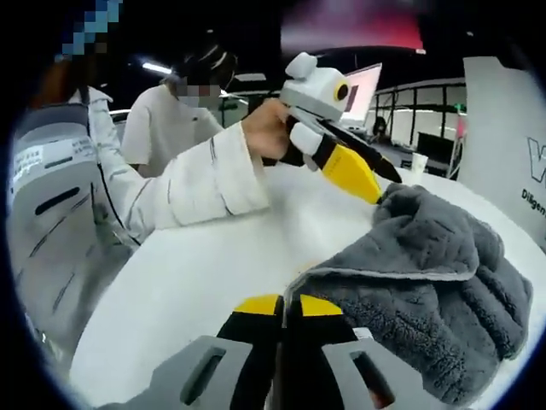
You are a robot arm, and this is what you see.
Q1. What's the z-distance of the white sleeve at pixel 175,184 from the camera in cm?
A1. Around 20.7 centimetres.

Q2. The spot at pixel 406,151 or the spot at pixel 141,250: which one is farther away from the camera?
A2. The spot at pixel 406,151.

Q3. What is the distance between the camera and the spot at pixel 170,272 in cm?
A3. Around 13.9 centimetres.

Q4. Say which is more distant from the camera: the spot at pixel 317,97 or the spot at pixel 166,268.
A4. The spot at pixel 317,97.

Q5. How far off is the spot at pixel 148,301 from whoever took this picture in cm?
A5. Around 10.5 centimetres.

